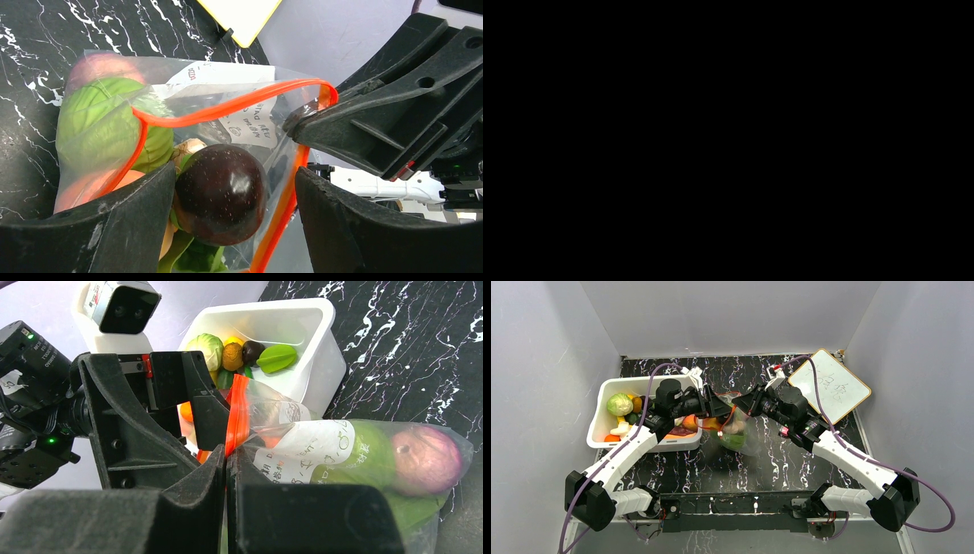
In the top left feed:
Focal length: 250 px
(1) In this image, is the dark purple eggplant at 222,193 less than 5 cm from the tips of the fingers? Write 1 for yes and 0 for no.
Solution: 1
